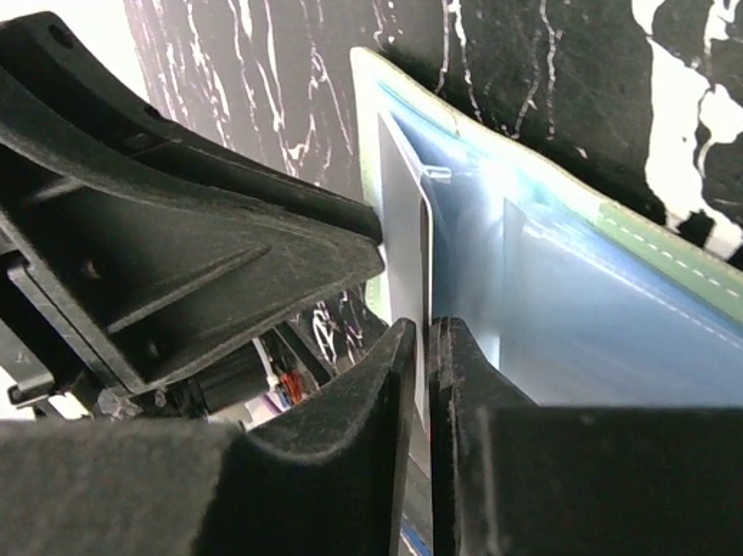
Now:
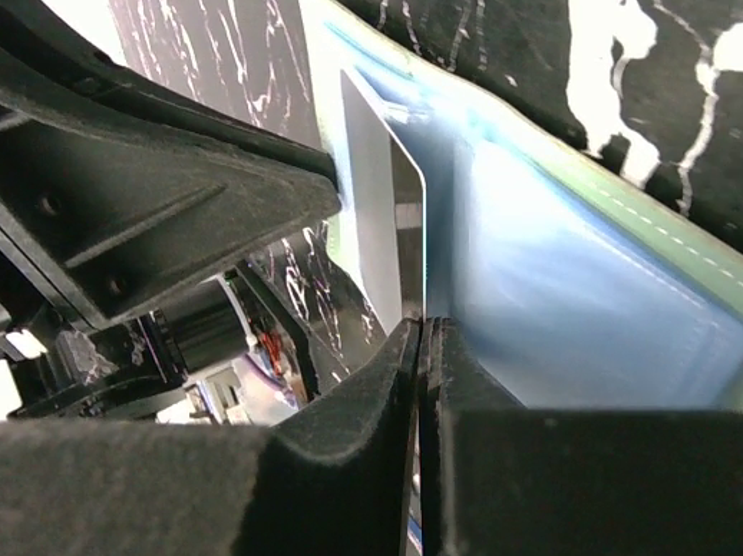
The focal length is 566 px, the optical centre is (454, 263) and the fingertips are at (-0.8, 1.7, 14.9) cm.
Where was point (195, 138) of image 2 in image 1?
[243, 200]
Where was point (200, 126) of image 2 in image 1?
[245, 184]
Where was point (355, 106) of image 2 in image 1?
[391, 160]
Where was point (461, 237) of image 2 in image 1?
[508, 288]
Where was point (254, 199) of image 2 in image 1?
[298, 261]
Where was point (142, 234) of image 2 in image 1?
[185, 297]
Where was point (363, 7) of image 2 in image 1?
[420, 71]
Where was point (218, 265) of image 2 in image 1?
[259, 328]
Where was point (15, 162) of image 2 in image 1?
[62, 227]
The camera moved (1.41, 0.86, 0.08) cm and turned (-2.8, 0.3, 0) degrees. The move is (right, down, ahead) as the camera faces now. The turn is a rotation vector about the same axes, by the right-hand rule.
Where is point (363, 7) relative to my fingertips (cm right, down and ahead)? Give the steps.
Match in image 1: (420, 71)
Lens distortion: small
Without the rotation = (420, 71) rotated by (2.8, -0.3, 0) degrees = (416, 40)
Disparity in x = 416 - 363 = 53 px
Pixels from centre = 416 - 454 = -38 px
Depth = (focal length × move right - pixels from centre × move ahead) / disparity = (566 × 1.41 - (-38) × 0.08) / 53 = (798.06 - (-3.04)) / 53 = 801.1 / 53 = 15.1 cm
Right of the camera = (x - centre x) × depth / focal length = (363 - 454) × 15.1 / 566 = -2.4 cm
Down from the camera = (y - centre y) × depth / focal length = (7 - 263) × 15.1 / 566 = -6.8 cm
Offset = (right, down, depth) - fingertips = (-2.4, -6.8, 15.1) - (-0.8, 1.7, 14.9) = (-1.6, -8.5, 0.2) cm
Is that point where the fingertips would close? no
